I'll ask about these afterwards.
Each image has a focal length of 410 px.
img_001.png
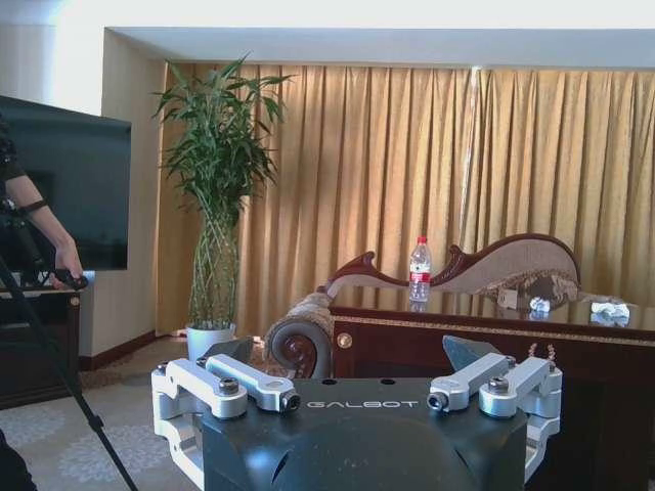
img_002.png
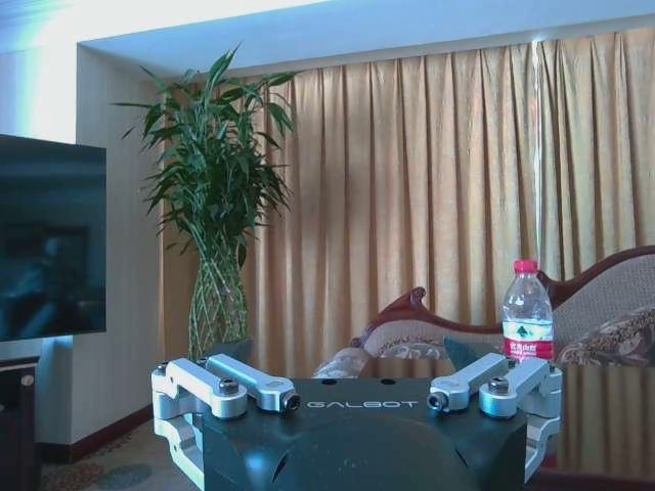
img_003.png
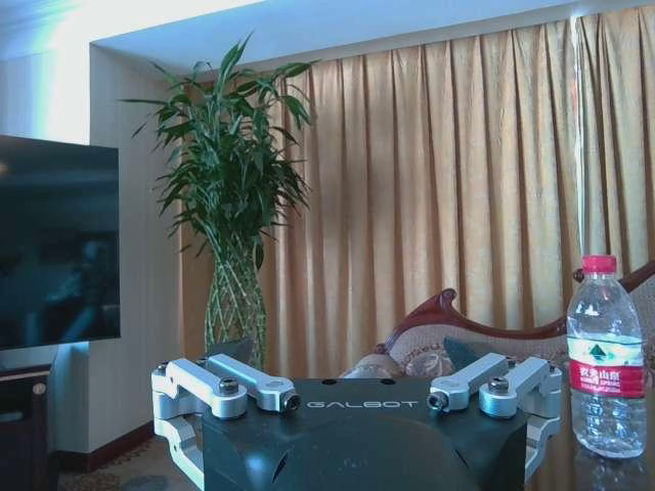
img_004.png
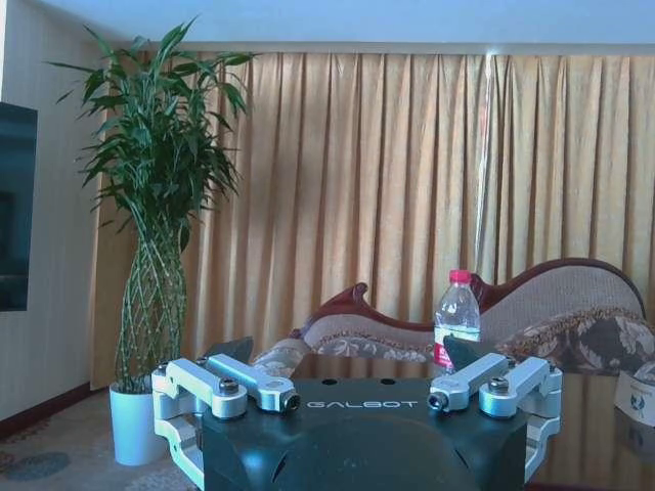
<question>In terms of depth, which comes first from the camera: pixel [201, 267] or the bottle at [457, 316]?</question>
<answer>bottle at [457, 316]</answer>
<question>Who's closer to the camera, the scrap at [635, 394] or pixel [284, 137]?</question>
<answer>scrap at [635, 394]</answer>
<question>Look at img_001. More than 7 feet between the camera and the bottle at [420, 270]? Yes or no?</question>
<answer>No.</answer>
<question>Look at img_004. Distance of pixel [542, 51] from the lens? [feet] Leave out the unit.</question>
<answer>8</answer>
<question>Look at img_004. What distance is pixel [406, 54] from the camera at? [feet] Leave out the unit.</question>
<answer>8</answer>
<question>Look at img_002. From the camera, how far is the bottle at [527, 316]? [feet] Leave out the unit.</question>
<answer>2</answer>
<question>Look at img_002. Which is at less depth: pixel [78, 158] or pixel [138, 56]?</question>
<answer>pixel [78, 158]</answer>
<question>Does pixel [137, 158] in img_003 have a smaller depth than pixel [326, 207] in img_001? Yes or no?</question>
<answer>Yes.</answer>
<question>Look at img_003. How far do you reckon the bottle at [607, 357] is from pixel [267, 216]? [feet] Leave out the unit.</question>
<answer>5</answer>
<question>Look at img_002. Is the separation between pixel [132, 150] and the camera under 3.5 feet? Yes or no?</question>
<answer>No.</answer>
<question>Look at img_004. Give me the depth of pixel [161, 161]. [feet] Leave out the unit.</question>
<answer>6</answer>
